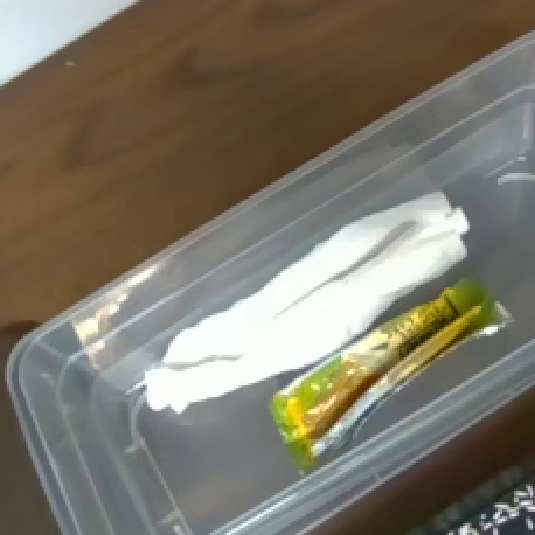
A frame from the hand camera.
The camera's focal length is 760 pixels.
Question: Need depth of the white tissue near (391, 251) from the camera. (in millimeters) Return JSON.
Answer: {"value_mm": 413}

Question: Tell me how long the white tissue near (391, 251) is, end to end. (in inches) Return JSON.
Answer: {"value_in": 7.8}

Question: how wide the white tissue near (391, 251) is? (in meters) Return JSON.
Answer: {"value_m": 0.051}

